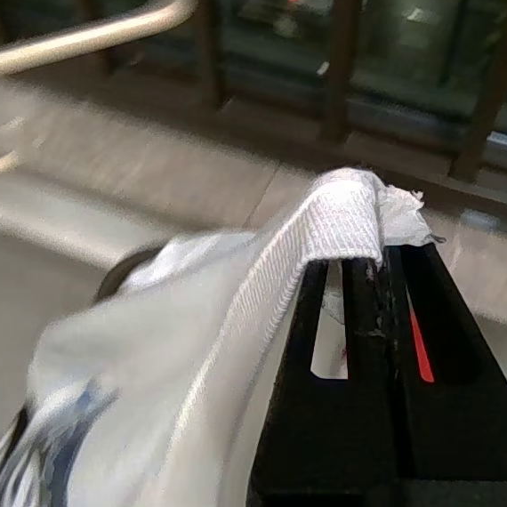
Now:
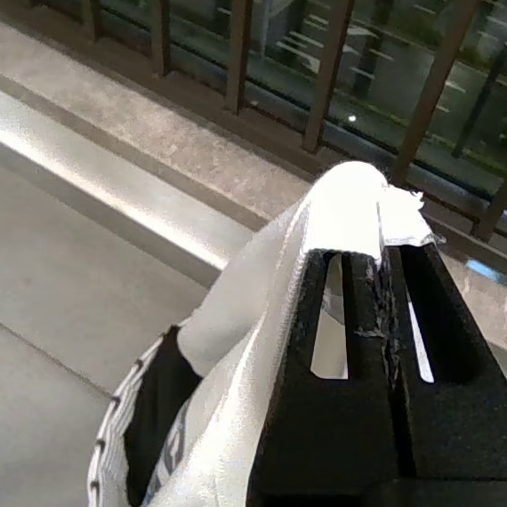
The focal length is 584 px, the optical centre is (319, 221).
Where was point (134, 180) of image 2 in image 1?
[19, 190]
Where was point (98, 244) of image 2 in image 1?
[5, 276]
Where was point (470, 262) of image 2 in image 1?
[460, 215]
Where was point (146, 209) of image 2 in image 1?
[47, 223]
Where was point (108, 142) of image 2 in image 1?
out of view
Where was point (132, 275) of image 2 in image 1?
[50, 306]
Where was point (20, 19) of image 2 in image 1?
out of view
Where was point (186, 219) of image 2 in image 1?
[93, 226]
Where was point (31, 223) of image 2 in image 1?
out of view
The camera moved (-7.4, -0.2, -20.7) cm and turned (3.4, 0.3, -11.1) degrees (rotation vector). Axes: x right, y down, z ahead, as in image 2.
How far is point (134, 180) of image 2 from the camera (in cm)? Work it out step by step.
In image 1: (19, 190)
Lens distortion: small
Without the rotation = (19, 190) rotated by (-3.4, -0.3, 11.1) degrees = (25, 167)
Disparity in x = 25 − 134 = -109 px
Pixels from centre = 25 − 319 = -294 px
Depth = (focal length × move right − pixels from centre × move ahead) / disparity = (584 × (-7.4) − (-294) × (-20.7)) / (-109) = (-4321.6 − 6085.8) / (-109) = -10407.4 / (-109) = 95.5 cm
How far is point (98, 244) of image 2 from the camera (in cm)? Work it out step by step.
In image 1: (5, 276)
Lens distortion: small
Without the rotation = (5, 276) rotated by (-3.4, -0.3, 11.1) degrees = (-8, 249)
Disparity in x = -8 − 98 = -106 px
Pixels from centre = -8 − 319 = -327 px
Depth = (focal length × move right − pixels from centre × move ahead) / disparity = (584 × (-7.4) − (-327) × (-20.7)) / (-106) = (-4321.6 − 6768.9) / (-106) = -11090.5 / (-106) = 104.6 cm
